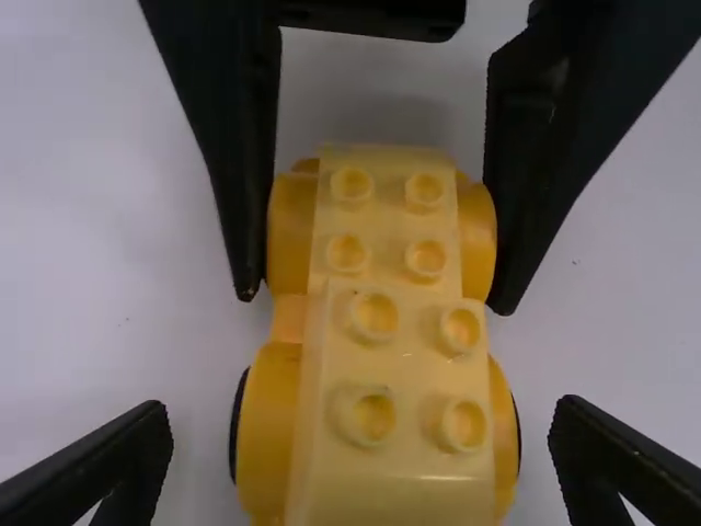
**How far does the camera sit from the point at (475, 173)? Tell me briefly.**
In this image, the depth of the point at (475, 173) is roughly 15.2 cm.

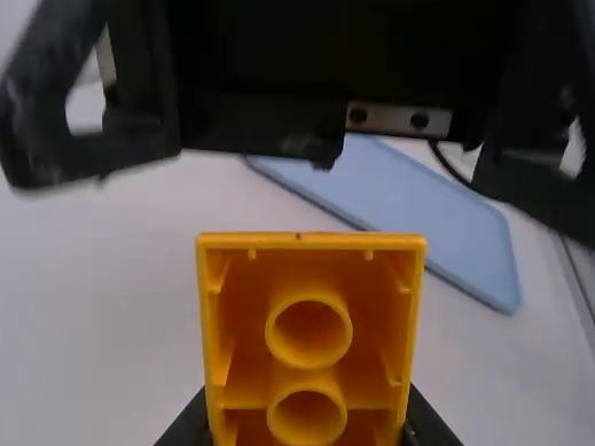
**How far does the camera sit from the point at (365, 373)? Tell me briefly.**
In this image, the depth of the point at (365, 373) is roughly 7.1 cm.

